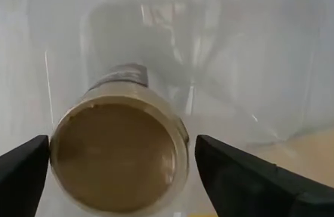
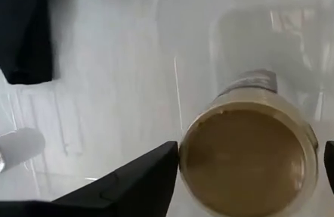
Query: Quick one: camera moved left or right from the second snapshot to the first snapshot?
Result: Right
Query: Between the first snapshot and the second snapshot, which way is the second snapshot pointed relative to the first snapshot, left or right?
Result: Left
